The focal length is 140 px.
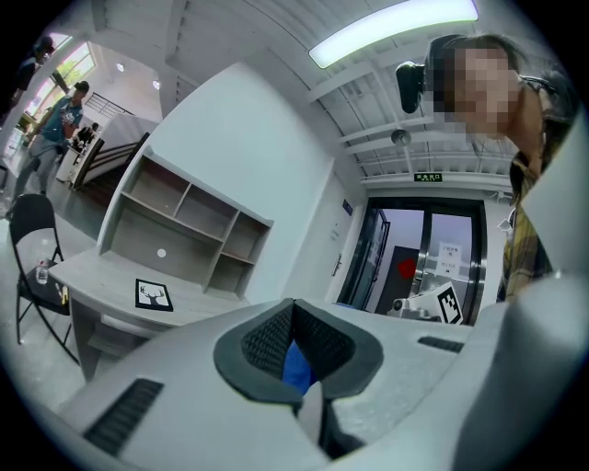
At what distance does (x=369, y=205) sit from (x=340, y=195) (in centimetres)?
98.8

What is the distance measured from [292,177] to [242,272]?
910 millimetres

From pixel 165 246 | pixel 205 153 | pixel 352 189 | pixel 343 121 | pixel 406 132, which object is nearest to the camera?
pixel 165 246

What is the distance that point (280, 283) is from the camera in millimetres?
1246

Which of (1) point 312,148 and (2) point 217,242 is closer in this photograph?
(2) point 217,242

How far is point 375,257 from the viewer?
2.527 m

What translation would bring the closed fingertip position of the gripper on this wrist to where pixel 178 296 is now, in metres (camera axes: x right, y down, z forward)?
(-0.570, 0.247, 0.415)

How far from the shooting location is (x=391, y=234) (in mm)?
2695

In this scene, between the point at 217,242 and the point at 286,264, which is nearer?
the point at 217,242

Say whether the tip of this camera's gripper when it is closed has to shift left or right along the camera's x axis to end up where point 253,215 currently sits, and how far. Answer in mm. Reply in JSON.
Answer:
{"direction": "left", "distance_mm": 273}

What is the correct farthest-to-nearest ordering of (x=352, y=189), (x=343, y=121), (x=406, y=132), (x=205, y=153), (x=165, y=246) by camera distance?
(x=352, y=189)
(x=343, y=121)
(x=406, y=132)
(x=205, y=153)
(x=165, y=246)

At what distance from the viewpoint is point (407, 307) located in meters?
0.158

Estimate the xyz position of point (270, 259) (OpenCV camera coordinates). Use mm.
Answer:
(-202, 211, 1148)

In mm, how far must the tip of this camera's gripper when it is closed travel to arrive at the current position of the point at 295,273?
1327

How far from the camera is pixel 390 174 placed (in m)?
1.887

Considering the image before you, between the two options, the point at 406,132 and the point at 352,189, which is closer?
the point at 406,132

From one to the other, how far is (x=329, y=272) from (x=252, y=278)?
1.130 metres

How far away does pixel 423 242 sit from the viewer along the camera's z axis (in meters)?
1.641

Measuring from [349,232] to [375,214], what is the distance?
84.2 cm

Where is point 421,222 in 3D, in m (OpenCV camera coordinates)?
(2.354, -0.236, 2.021)

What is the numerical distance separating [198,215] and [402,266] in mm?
4075

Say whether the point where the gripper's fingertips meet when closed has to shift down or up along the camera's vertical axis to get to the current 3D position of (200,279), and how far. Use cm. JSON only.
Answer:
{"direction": "down", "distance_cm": 24.2}

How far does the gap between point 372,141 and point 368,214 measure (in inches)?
49.23

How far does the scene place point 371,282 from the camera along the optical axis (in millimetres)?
2505

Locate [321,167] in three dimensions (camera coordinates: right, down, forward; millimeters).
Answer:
(305, -745, 1435)

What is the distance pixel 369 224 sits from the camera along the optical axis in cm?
232.0

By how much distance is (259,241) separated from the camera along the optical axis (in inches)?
39.06
